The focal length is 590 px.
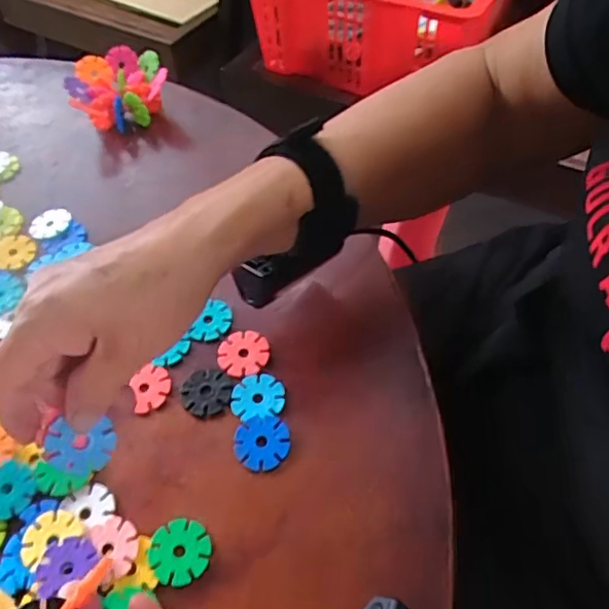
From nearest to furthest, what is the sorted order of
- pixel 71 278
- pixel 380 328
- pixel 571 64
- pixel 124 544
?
pixel 71 278 → pixel 571 64 → pixel 124 544 → pixel 380 328

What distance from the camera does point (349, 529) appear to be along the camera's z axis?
12.36 inches

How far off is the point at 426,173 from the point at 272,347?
5.66 inches

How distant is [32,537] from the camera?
1.028ft

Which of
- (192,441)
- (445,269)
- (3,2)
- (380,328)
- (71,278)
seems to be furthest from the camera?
(3,2)

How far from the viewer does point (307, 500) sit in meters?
0.321

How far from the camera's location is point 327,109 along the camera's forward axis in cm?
86.2

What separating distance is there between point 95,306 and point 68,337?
0.060 ft

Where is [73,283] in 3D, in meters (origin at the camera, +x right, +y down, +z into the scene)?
(-0.097, -0.009, 0.249)

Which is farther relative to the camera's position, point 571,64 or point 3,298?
point 3,298

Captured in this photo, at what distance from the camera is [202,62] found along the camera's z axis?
96.6 cm

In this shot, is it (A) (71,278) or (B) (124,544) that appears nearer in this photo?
(A) (71,278)

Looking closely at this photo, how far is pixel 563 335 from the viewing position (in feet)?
1.035

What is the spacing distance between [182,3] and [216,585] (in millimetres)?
1101

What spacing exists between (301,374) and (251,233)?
123 mm

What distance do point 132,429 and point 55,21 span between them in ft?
3.143

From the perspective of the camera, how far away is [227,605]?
0.294 m

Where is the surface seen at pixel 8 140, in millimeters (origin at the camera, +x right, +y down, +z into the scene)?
(-282, -156, 562)

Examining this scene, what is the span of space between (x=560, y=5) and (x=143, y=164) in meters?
0.340

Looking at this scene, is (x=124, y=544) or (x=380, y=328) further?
(x=380, y=328)

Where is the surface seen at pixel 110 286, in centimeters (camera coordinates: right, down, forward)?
(-8.3, -0.8, 25.1)

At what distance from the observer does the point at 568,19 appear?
0.920ft

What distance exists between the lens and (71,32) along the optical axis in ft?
3.403
